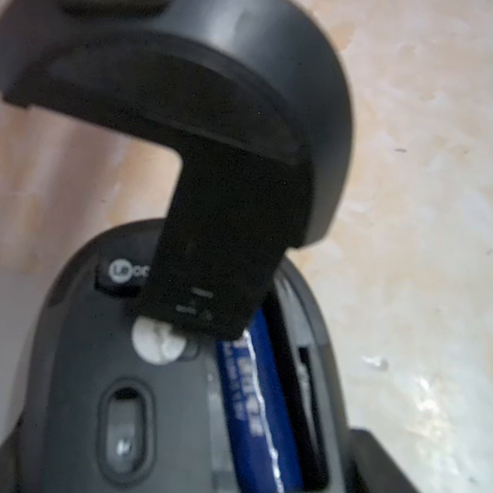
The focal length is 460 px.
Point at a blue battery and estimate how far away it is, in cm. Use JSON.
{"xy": [264, 450], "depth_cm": 7.5}
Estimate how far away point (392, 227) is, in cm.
13.8
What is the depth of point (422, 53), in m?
0.19
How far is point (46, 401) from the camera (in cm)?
7.8
